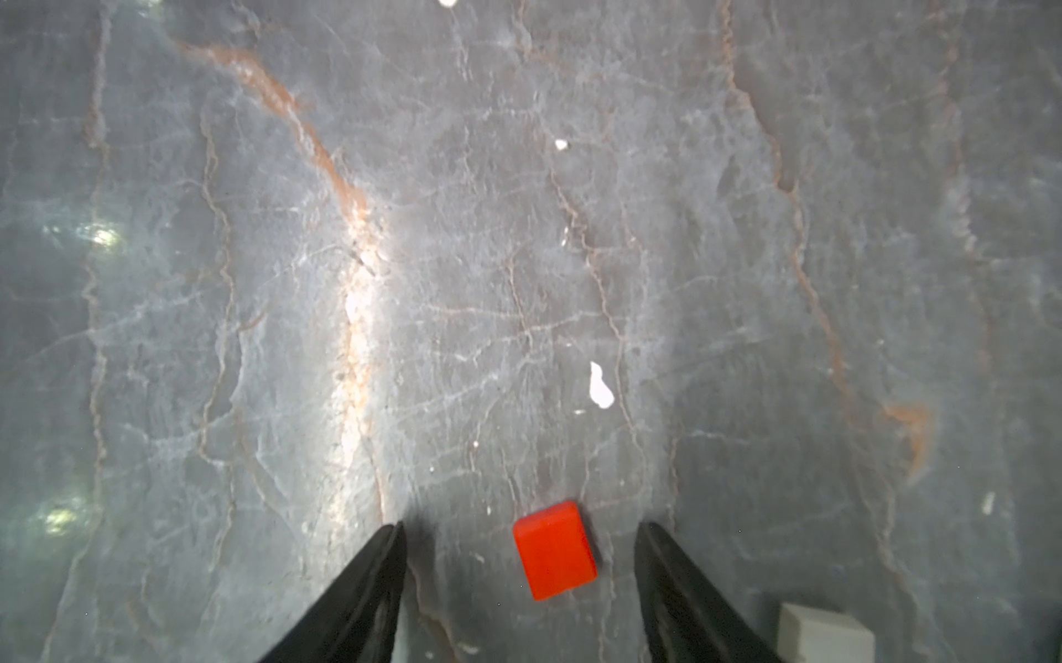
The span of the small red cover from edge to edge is 1.8 centimetres.
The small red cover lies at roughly 9.0 centimetres from the camera.
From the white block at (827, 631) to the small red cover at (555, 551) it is 6.7 centimetres.
